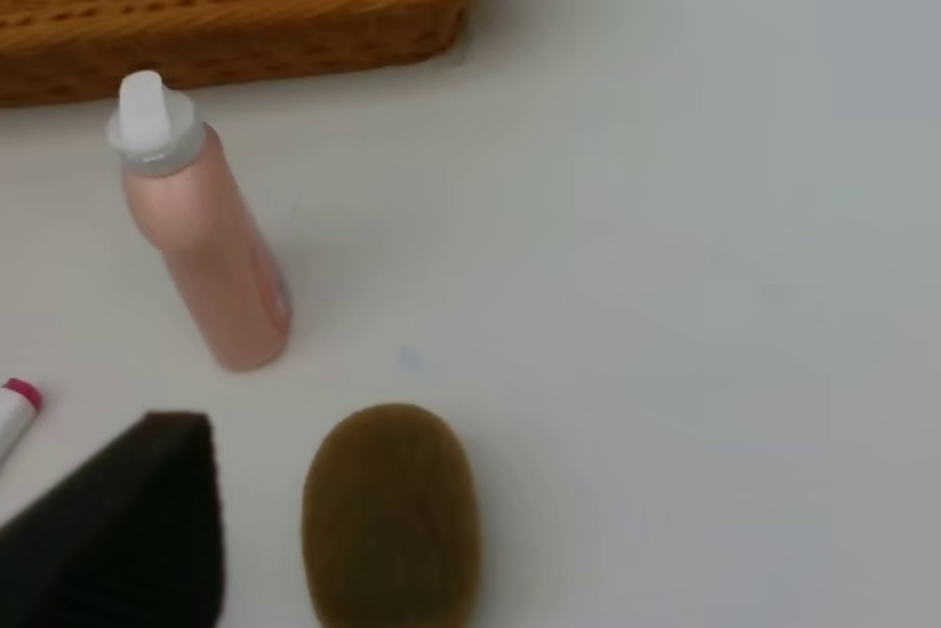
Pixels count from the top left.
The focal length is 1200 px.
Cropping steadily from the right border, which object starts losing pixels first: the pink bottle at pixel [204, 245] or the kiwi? The kiwi.
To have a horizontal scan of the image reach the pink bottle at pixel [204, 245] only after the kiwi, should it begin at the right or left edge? Right.
